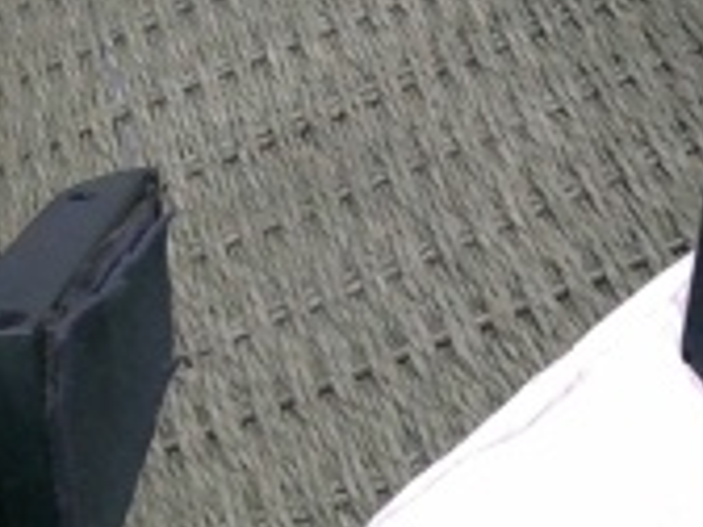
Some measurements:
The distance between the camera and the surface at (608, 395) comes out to 182 millimetres.
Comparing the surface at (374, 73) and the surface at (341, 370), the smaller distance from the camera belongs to the surface at (341, 370).
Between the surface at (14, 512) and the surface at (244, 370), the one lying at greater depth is the surface at (244, 370).
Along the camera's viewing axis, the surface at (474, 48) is 253 millimetres out.
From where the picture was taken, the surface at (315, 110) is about 252 millimetres away.
